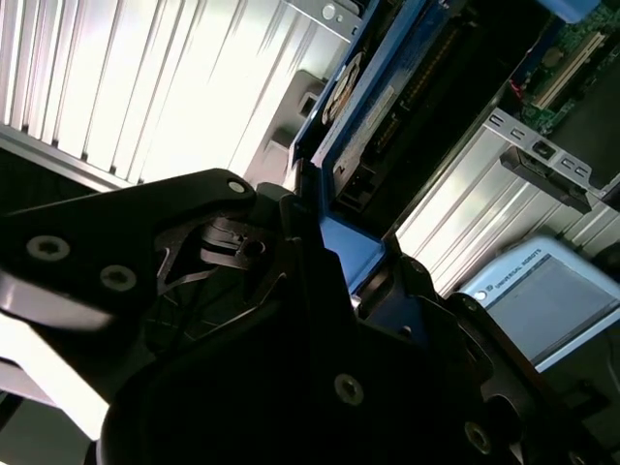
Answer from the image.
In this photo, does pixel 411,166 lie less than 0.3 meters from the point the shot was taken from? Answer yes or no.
yes

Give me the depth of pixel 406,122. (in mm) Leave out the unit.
121

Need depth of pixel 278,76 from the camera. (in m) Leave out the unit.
0.448

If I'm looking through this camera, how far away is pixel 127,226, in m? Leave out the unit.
0.079

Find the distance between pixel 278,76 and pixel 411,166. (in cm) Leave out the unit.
36.7

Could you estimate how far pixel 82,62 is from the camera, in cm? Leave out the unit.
44.9

